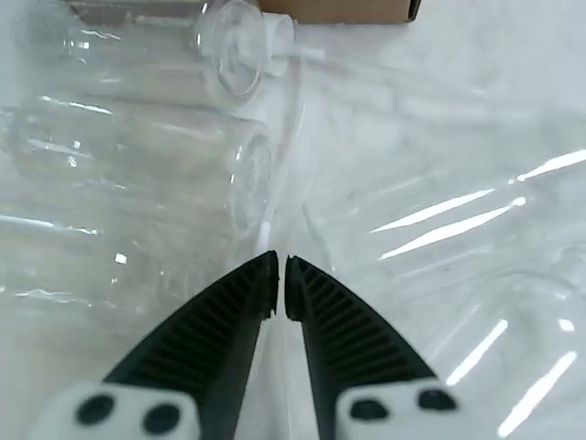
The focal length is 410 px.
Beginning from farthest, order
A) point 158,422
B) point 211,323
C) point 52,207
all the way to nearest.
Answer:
point 52,207 > point 211,323 > point 158,422

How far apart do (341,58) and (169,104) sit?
0.083 metres

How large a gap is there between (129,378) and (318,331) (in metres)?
0.038

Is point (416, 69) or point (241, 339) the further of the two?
point (416, 69)

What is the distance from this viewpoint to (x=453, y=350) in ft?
0.536

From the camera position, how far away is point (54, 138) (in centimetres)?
18.2

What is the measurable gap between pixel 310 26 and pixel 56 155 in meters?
0.130

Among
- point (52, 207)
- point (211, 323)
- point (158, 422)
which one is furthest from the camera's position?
point (52, 207)

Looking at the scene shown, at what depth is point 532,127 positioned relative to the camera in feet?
0.592

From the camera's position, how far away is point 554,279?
16.3cm

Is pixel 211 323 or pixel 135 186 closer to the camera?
pixel 211 323

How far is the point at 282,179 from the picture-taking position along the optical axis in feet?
0.614

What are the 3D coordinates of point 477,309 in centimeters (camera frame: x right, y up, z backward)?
(7.1, -3.6, -16.6)

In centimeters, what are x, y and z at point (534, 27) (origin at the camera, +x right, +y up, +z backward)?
(10.8, 8.9, -19.1)

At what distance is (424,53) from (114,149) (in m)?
0.150

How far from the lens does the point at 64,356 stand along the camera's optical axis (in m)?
0.149

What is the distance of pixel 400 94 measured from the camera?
19.0 centimetres

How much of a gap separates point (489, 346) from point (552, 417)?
1.26 inches

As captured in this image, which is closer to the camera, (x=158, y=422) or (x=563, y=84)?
(x=158, y=422)

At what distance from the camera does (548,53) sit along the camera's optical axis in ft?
0.615

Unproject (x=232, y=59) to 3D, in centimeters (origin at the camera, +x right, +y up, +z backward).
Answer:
(-3.2, 7.6, -19.5)

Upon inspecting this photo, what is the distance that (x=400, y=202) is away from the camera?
0.179m

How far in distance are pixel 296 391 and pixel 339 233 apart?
0.067m
